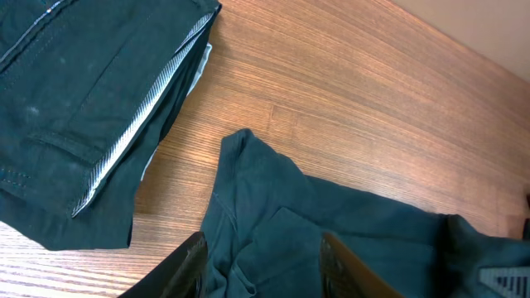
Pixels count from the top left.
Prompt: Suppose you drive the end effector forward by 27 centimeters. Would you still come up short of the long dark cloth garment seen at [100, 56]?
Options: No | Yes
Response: No

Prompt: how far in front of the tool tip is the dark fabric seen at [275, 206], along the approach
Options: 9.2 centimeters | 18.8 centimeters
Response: 18.8 centimeters

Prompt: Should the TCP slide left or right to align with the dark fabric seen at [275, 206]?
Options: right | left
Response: right

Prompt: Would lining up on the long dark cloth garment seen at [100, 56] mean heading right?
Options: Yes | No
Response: No

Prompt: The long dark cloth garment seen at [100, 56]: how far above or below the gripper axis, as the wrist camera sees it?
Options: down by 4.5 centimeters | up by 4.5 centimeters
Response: up by 4.5 centimeters

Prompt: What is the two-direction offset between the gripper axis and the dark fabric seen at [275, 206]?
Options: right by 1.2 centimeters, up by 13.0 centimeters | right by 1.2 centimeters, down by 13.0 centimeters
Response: right by 1.2 centimeters, down by 13.0 centimeters

